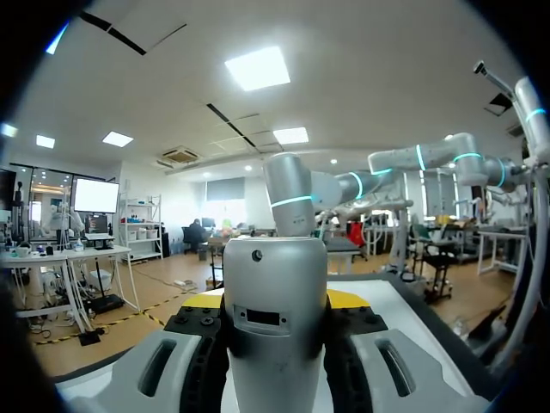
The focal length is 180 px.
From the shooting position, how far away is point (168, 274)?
2.894 meters

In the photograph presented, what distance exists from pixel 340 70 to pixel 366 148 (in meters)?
2.460

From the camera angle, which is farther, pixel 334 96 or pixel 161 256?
pixel 161 256

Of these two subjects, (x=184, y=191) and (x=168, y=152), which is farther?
(x=184, y=191)

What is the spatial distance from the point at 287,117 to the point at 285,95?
0.596m

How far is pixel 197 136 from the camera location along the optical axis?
9.771 ft

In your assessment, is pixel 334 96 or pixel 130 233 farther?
pixel 130 233

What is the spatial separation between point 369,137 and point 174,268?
4946mm

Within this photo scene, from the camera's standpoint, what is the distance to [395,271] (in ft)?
6.286

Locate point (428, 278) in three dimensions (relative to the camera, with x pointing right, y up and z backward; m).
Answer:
(2.223, -0.974, -1.902)

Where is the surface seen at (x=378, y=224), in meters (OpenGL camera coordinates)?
(2.759, -0.310, -4.527)

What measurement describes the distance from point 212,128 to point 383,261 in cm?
428.6

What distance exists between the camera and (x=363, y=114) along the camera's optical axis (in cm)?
235.7

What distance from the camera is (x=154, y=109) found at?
6.096ft

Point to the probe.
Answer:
(275, 319)

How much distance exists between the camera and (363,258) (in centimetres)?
386.1

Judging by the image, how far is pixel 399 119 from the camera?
7.452 ft

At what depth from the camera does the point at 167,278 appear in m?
2.674
